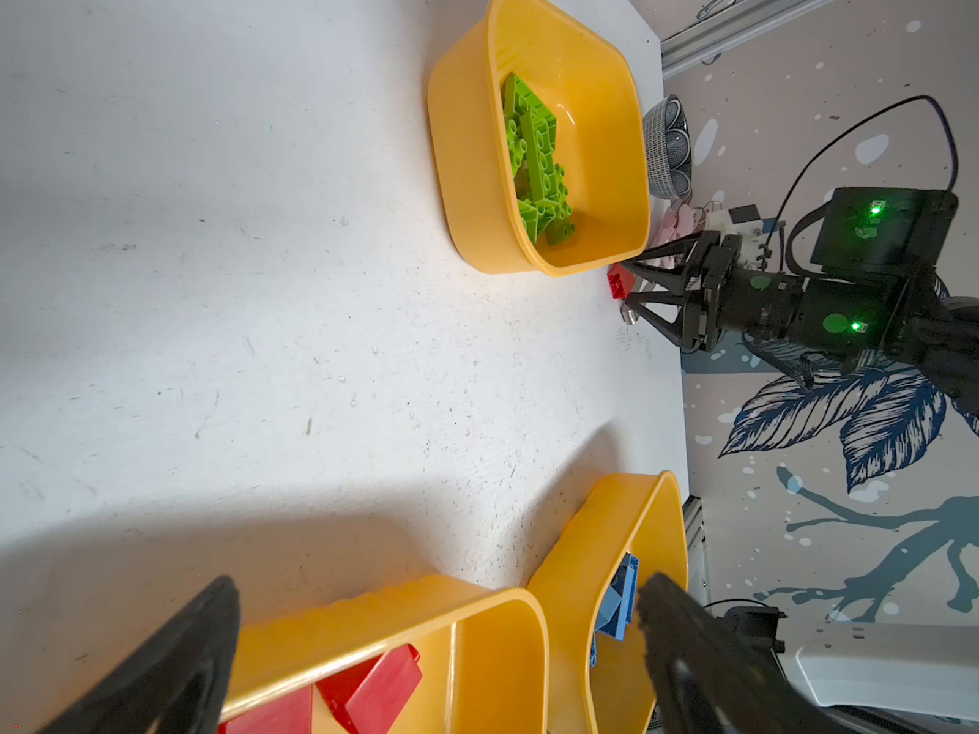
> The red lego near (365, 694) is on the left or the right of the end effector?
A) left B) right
A
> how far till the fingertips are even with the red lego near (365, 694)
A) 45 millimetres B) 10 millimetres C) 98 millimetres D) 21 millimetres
A
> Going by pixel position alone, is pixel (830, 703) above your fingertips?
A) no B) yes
A
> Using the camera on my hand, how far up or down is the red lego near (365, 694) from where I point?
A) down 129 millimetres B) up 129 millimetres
A
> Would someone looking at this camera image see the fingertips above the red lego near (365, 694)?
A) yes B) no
A
